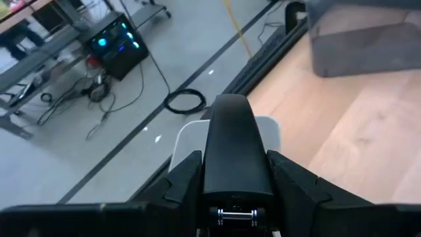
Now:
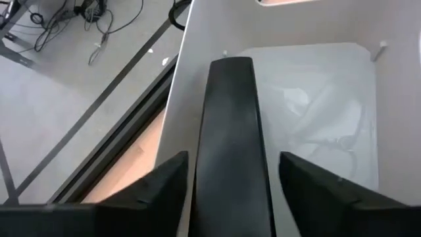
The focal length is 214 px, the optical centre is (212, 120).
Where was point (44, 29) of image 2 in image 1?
[50, 107]
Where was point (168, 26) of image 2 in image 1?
[161, 109]
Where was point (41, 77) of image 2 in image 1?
[38, 150]
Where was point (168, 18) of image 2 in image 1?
[162, 103]
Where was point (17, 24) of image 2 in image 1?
[28, 102]
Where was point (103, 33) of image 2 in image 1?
[104, 111]
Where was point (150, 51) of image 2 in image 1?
[145, 128]
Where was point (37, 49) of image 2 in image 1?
[39, 124]
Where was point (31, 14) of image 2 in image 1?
[42, 94]
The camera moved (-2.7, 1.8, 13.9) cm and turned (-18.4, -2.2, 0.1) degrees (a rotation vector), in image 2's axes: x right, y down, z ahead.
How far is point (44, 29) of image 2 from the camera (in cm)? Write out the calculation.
Match in image 1: (50, 107)
Lens distortion: small
Without the rotation = (50, 107) rotated by (18.4, 2.2, -0.1) degrees = (51, 36)
Disparity in x = 51 - 44 = 7 px, too small to triangulate
Depth by eye: about 212.7 cm
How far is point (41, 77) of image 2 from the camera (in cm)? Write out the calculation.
Match in image 1: (38, 150)
Lens distortion: small
Without the rotation = (38, 150) rotated by (18.4, 2.2, -0.1) degrees = (50, 81)
Disparity in x = 50 - 41 = 9 px, too small to triangulate
Depth by eye: about 189.6 cm
